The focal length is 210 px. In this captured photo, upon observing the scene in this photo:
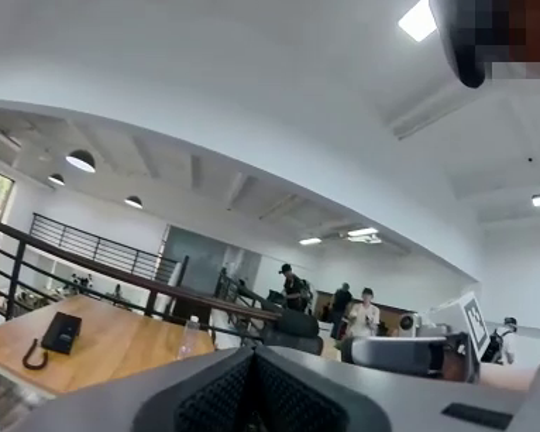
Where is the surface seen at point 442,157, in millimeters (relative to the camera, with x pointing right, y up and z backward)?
(2208, 808, -2368)

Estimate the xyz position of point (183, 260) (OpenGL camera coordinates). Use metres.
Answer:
(-2.640, -1.333, -6.114)

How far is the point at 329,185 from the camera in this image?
6.129 feet

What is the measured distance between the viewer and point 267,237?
7204 millimetres

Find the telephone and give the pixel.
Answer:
[59,335]

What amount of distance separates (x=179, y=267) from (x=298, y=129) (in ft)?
16.59

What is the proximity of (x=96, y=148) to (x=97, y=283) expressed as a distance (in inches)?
177.07

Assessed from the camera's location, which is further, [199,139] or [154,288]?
[199,139]

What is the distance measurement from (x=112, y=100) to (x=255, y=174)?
4.480ft

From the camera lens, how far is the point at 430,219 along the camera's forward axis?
7.526 ft

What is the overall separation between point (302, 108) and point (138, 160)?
5.08 m

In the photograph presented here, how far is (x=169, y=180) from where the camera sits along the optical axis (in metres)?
6.27

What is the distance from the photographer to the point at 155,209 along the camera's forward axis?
6.33 meters

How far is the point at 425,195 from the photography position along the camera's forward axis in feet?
7.72

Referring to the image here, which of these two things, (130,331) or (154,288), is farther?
(154,288)

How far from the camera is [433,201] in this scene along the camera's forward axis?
2.40 meters

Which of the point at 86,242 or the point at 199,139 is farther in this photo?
the point at 86,242

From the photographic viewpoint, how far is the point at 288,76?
201.8 centimetres
